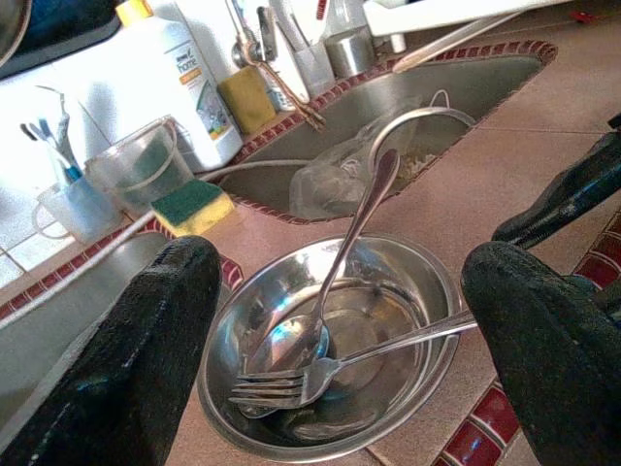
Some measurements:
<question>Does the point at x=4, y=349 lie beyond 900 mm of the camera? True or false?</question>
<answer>false</answer>
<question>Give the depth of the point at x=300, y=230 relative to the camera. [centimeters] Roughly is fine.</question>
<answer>Depth: 34 cm.</answer>
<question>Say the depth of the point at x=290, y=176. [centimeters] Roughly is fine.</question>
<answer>Depth: 61 cm.</answer>
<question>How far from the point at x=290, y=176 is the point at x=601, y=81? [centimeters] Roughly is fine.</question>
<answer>Roughly 40 cm.</answer>
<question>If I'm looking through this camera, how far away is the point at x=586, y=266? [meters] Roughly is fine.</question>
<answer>Somewhere near 0.20 m.</answer>
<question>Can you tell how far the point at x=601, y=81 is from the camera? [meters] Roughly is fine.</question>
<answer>Looks like 0.34 m.</answer>
